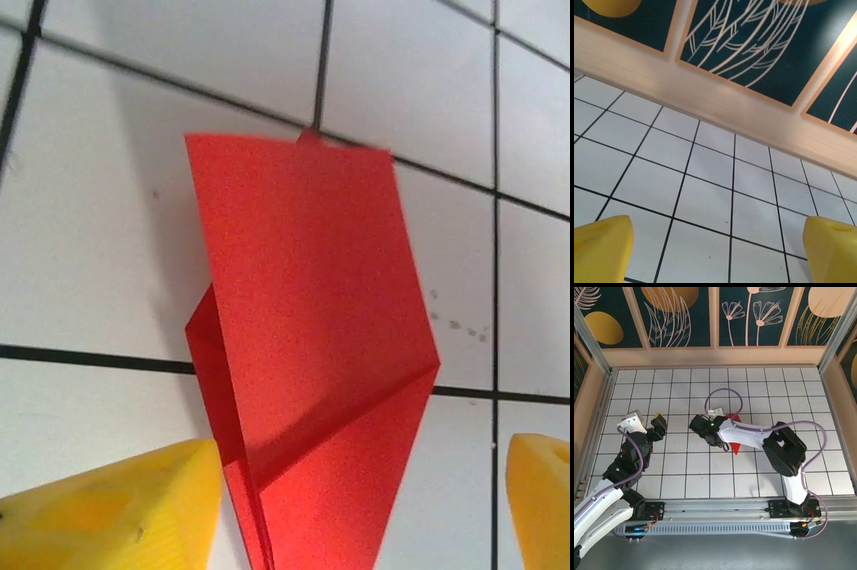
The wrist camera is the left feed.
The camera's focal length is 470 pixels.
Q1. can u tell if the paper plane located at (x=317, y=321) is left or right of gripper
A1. left

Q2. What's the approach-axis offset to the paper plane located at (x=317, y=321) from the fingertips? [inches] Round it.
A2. 3

